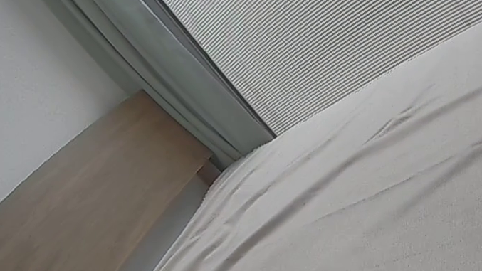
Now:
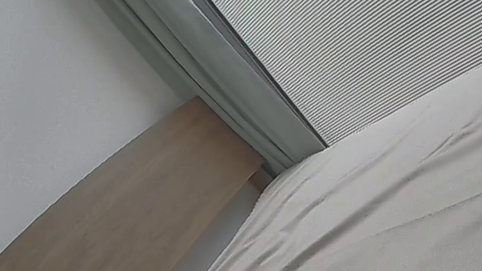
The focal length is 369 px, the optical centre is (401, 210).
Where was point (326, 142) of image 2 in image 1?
[274, 133]
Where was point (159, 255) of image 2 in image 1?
[105, 255]
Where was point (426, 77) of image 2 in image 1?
[372, 64]
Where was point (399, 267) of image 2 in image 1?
[332, 254]
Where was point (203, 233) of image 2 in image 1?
[151, 230]
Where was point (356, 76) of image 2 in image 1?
[302, 64]
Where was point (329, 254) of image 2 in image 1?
[268, 244]
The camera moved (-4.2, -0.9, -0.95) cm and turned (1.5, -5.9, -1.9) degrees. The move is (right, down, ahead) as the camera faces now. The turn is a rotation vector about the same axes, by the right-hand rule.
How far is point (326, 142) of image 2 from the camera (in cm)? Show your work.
In image 1: (274, 133)
Lens distortion: too large to triangulate
Estimated depth ≈ 146.5 cm
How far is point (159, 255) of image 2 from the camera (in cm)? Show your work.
In image 1: (105, 255)
Lens distortion: too large to triangulate
Estimated depth ≈ 100.8 cm
